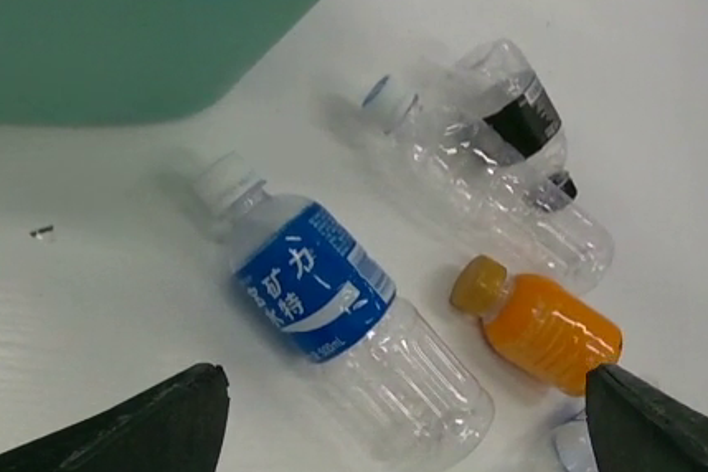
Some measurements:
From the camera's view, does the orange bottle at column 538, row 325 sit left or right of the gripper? Right.
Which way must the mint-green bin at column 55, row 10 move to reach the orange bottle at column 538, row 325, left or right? Right.
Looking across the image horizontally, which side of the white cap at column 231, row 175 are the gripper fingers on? Right.
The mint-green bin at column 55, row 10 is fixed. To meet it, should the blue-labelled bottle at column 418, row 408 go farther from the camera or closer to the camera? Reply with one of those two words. Closer.
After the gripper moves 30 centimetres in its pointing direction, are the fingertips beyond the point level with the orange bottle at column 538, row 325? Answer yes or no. Yes.
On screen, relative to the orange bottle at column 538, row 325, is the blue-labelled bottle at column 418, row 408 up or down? Down.
